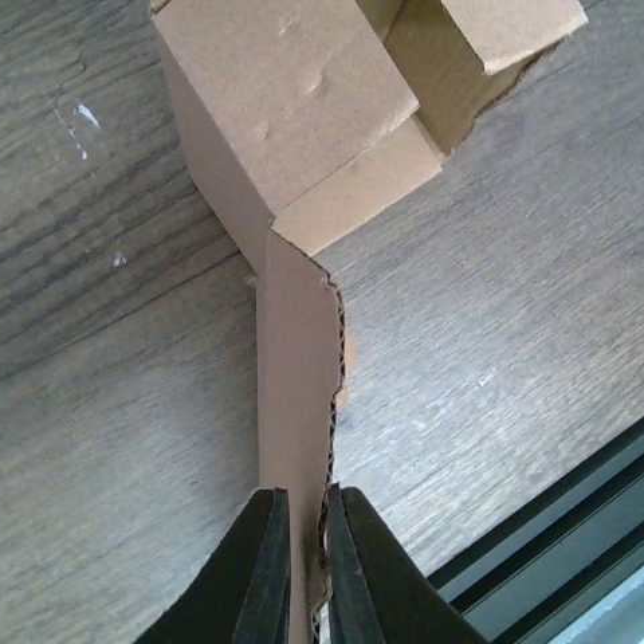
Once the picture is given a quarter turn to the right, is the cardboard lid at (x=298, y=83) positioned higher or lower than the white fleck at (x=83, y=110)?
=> lower
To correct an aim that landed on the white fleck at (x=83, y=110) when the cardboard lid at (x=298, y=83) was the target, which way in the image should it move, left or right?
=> right
